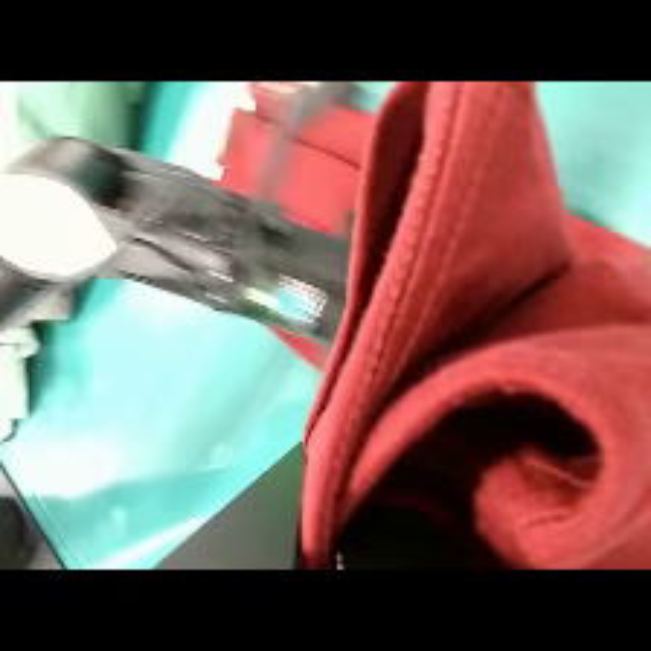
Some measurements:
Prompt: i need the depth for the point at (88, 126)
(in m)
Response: 0.652

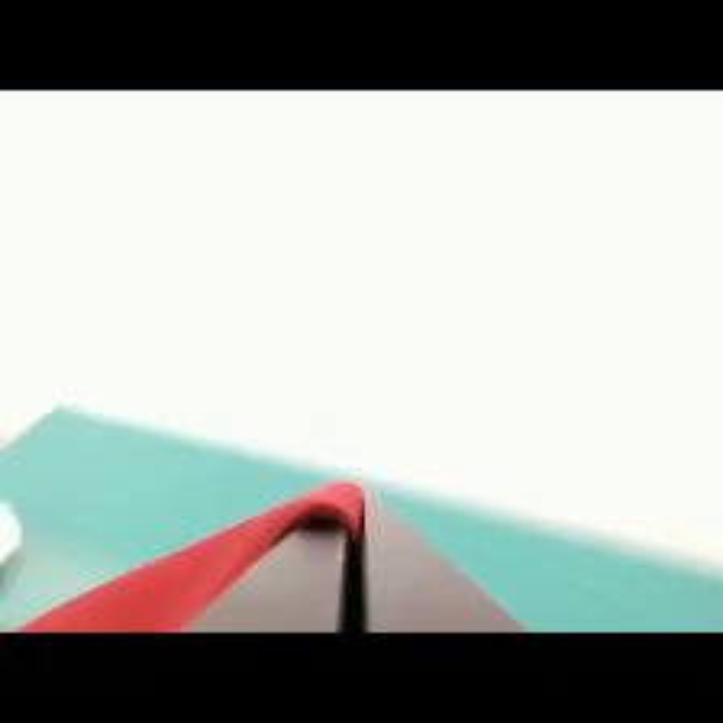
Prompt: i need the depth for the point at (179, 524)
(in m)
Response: 1.134

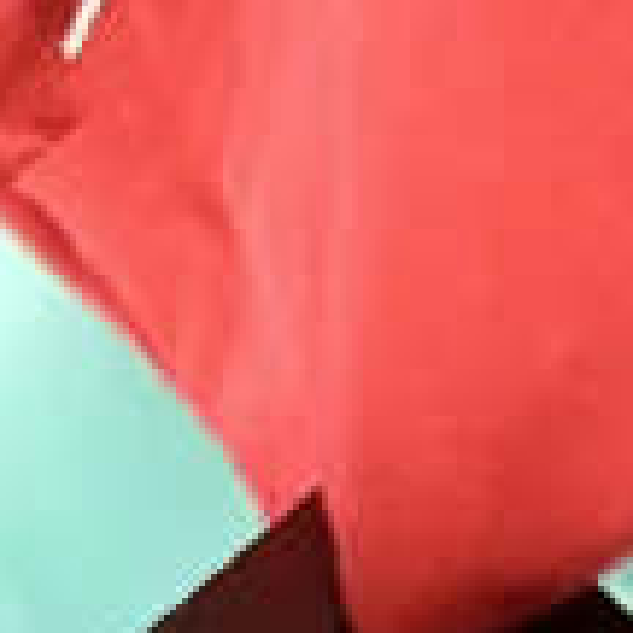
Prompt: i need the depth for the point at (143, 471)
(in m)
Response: 0.380

